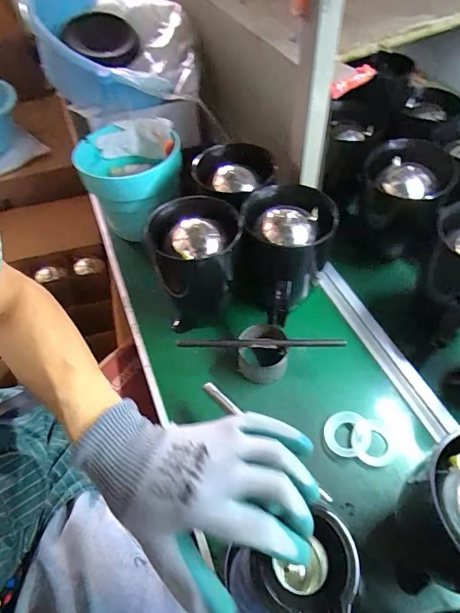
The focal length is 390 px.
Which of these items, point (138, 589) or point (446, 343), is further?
point (446, 343)

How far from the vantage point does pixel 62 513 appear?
423 millimetres

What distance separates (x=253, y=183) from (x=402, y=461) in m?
0.457

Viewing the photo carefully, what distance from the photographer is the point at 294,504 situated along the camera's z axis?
10.54 inches

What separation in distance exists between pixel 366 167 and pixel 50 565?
0.727 meters

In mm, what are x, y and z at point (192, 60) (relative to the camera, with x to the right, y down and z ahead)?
(-81, -536, 842)

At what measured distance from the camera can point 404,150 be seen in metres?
0.645

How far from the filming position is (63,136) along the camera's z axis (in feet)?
4.201

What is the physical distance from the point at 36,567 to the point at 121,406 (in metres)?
0.217

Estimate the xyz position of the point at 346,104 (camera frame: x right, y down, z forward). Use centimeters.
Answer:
(22.6, -39.1, 75.0)

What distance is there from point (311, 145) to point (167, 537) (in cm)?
77.1

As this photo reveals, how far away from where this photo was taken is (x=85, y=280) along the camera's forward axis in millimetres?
1067

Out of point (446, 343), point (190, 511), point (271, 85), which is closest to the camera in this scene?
point (190, 511)

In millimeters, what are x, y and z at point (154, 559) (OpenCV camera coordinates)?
(-52, 175, 267)

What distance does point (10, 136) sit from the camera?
132.8 centimetres

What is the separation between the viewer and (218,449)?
0.281 metres

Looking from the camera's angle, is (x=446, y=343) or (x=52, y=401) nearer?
(x=52, y=401)

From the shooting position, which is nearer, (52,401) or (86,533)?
(52,401)

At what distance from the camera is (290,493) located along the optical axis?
0.267 meters

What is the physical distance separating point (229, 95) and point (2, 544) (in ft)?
3.032

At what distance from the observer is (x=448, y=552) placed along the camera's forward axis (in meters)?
0.424

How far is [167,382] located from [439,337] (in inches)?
16.87

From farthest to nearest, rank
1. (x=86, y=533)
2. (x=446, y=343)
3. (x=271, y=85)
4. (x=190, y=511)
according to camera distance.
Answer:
(x=271, y=85)
(x=446, y=343)
(x=86, y=533)
(x=190, y=511)
